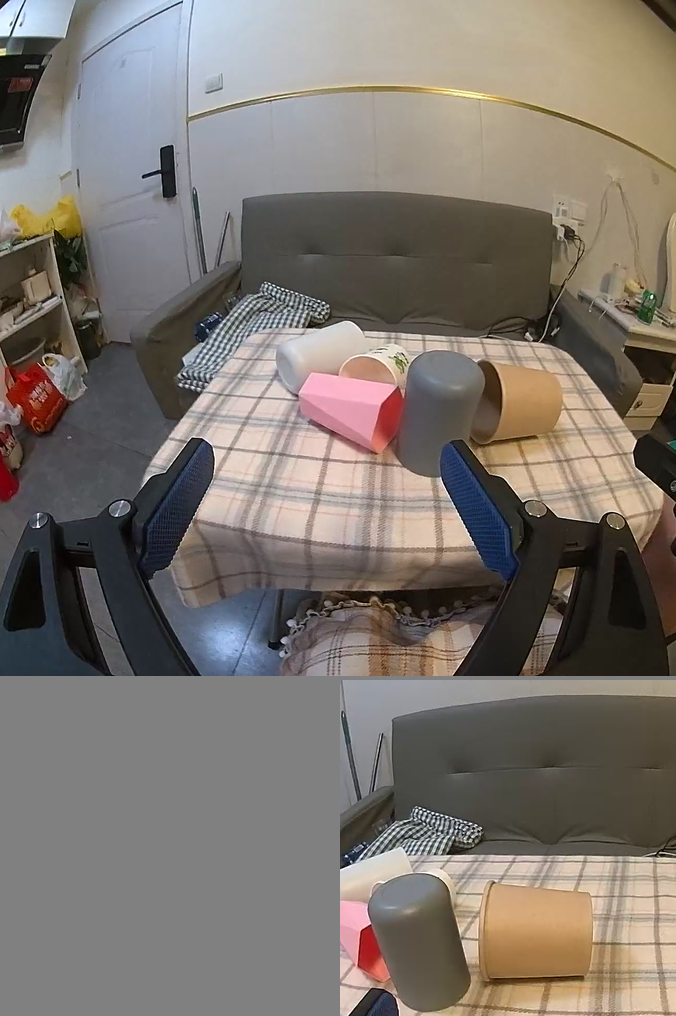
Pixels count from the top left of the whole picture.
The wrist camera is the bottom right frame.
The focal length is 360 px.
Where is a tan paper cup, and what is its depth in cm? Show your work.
Location: (534, 929)
Edge pixels: (479, 930), (592, 930)
Apparent span = 592 - 479 = 113 px
True span ~ 8.8 cm
Distance = focal length * true span / apparent span = 360 * 8.8 / 113 = 28.0 cm
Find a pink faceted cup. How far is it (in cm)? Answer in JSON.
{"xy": [356, 935], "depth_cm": 29.1}
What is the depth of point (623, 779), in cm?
100.7
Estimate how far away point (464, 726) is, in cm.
105.1
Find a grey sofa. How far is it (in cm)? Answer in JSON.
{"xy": [572, 777], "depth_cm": 103.9}
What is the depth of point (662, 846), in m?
1.027
